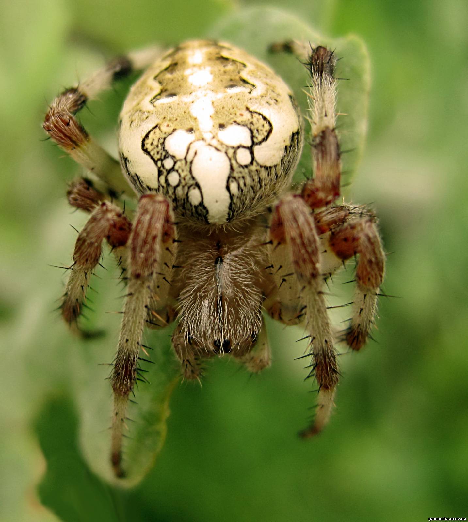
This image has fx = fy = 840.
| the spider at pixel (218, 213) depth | 4.0 centimetres |
